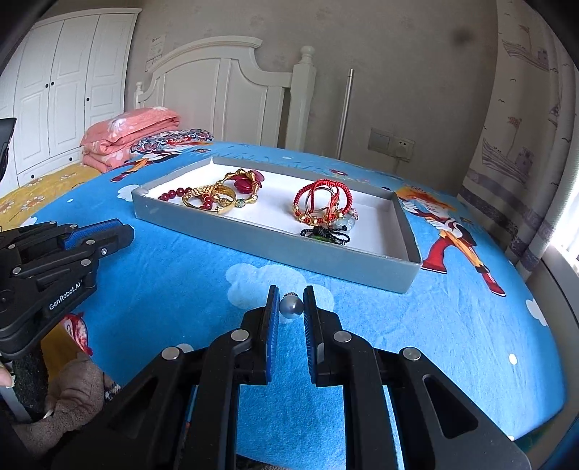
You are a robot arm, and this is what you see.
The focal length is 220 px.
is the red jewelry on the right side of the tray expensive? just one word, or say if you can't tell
unknown
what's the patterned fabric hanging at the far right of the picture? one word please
curtain
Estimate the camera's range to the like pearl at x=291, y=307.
It's roughly 11.7 cm from the lens.
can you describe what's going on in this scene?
a black gripper is holding a small shiny round bead above a bed with a bright blue cartoon-print sheet. behind it there's a grey and white open box with red and gold jewelry inside. a white headboard, a white wardrobe and some folded pink bedding are in the background.
